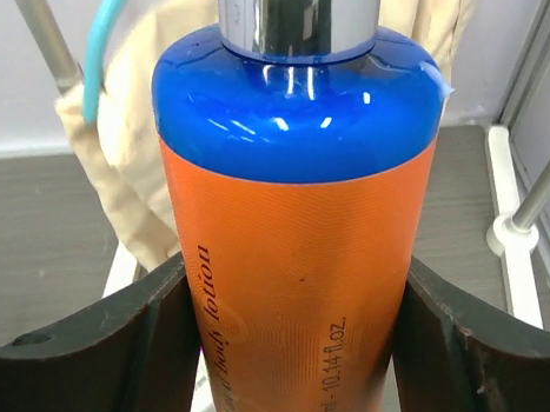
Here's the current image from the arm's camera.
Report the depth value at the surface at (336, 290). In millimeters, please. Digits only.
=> 90
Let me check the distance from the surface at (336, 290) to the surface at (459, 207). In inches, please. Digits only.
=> 22.1
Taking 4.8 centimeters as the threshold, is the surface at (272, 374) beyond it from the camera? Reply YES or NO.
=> YES
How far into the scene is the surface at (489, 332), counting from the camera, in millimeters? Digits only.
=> 75
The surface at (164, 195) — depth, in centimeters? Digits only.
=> 30.7
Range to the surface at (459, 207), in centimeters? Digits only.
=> 60.2
